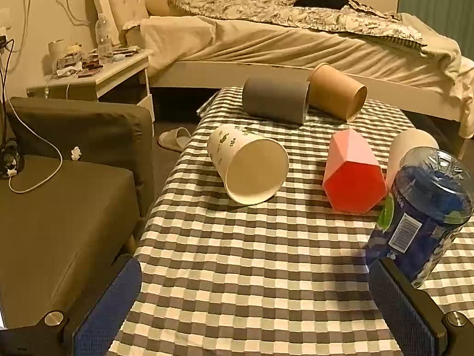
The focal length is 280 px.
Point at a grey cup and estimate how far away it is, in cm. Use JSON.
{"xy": [276, 99], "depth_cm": 42.3}
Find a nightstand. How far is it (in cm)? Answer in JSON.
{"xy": [95, 81], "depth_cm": 80.5}
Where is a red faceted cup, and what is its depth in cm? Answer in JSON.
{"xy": [352, 173], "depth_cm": 26.5}
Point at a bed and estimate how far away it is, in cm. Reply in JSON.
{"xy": [301, 48], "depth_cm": 120.9}
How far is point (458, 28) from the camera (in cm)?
214.6
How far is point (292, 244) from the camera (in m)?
0.254
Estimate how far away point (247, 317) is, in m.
0.192
